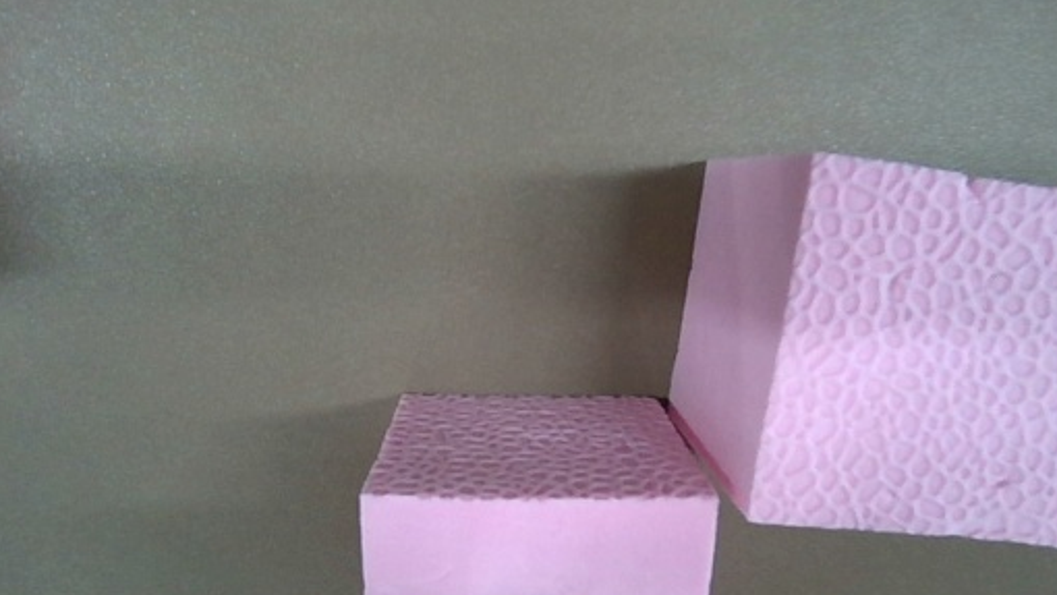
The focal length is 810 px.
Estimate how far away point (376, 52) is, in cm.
16.8
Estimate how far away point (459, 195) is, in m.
0.177
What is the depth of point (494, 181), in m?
0.176
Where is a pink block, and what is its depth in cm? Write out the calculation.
Pixel: (908, 336)
Edge pixels: (890, 528), (942, 172)
Size in pixels = √((942 − 890)² + (528 − 172)²) = 360 px
True size ≈ 5.9 cm
Distance from the camera = focal length × true size ÷ size in pixels = 810 × 5.9 ÷ 360 = 13.3 cm
